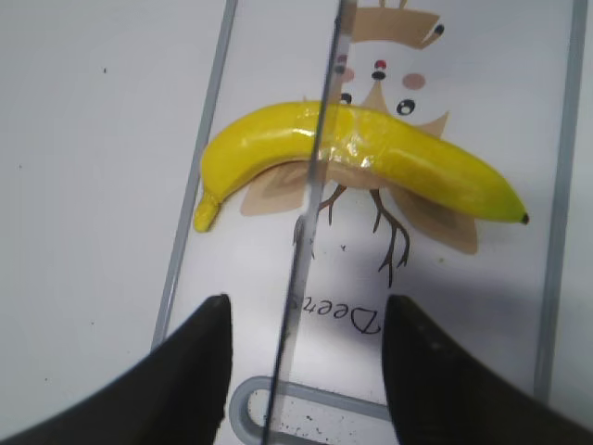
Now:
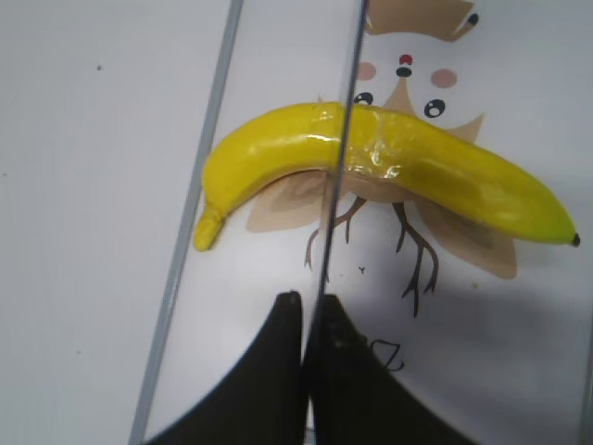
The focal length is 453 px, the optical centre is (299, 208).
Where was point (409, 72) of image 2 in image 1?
[383, 76]
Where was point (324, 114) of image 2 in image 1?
[308, 111]
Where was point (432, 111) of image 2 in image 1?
[403, 110]
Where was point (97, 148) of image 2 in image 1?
[107, 143]
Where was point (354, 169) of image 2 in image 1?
[334, 159]
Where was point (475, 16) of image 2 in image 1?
[441, 27]
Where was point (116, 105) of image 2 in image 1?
[123, 104]
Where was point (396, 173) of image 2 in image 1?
[370, 163]
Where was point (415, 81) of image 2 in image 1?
[389, 83]
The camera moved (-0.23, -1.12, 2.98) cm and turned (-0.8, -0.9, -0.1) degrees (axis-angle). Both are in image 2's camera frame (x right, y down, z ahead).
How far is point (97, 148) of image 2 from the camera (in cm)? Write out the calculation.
In image 1: (107, 143)
Lens distortion: small
With the camera's turn undone = (107, 143) rotated by (0.8, 0.9, 0.1) degrees = (115, 137)
Parallax in x = 115 - 97 = 18 px
Pixels from centre = 115 - 299 = -184 px
Depth = (focal length * move right - pixels from centre * move ahead) / parallax = (453 * (-0.23) - (-184) * 2.98) / 18 = (-104.19 - (-548.32)) / 18 = 444.13 / 18 = 24.7 cm
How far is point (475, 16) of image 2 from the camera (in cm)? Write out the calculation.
In image 1: (441, 27)
Lens distortion: small
With the camera's turn undone = (441, 27) rotated by (0.8, 0.9, 0.1) degrees = (450, 19)
Parallax in x = 450 - 475 = -25 px
Pixels from centre = 450 - 299 = 151 px
Depth = (focal length * move right - pixels from centre * move ahead) / parallax = (453 * (-0.23) - 151 * 2.98) / (-25) = (-104.19 - 449.98) / (-25) = -554.17 / (-25) = 22.2 cm
